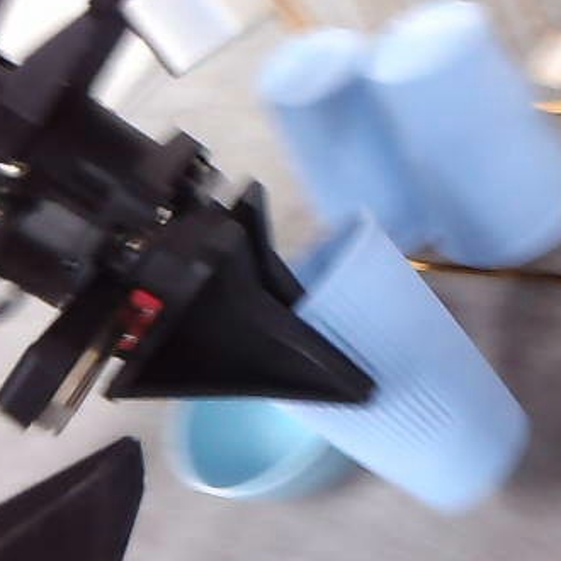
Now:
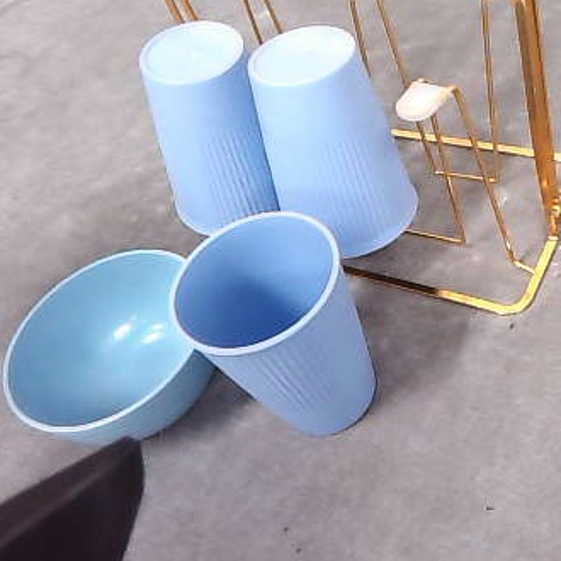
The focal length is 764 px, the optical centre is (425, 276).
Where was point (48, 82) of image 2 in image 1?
[218, 129]
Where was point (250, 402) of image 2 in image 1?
hidden
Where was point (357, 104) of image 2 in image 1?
[493, 83]
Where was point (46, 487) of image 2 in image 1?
on the gripper
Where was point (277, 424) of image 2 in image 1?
hidden
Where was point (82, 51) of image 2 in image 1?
[245, 93]
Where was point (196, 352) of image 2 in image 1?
hidden
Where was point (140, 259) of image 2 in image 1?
hidden
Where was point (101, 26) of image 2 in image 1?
[259, 64]
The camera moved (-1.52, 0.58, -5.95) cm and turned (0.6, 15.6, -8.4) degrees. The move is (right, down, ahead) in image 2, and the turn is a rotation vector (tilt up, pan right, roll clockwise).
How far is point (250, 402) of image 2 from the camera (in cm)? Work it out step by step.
In image 1: hidden, so can't triangulate
Depth by eye ≈ 44.3 cm
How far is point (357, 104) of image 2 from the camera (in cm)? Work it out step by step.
In image 1: (493, 83)
Lens distortion: small
Without the rotation = (493, 83) rotated by (-0.6, -15.6, 8.4) degrees = (311, 87)
Parallax in x = 311 - 357 = -46 px
Pixels from centre = 311 - 425 = -114 px
Depth = (focal length · move right - pixels from centre · move ahead) / parallax = (764 · (-1.52) - (-114) · (-5.95)) / (-46) = (-1161.28 - 678.3) / (-46) = -1839.58 / (-46) = 40.0 cm
